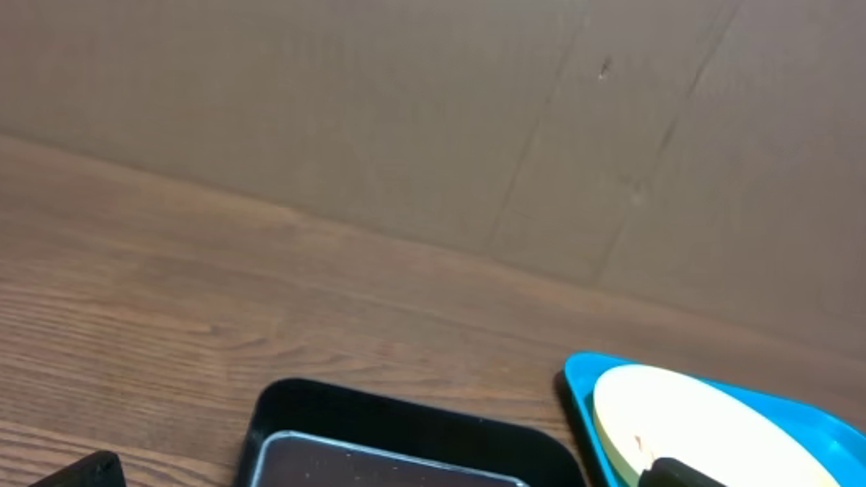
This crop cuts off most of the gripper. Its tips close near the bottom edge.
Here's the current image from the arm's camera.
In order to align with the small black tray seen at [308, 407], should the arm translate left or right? Hmm, left.
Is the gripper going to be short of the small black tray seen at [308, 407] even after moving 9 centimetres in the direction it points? Yes.
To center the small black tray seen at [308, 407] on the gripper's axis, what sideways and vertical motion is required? The gripper should go 4.3 centimetres left and 12.2 centimetres down.
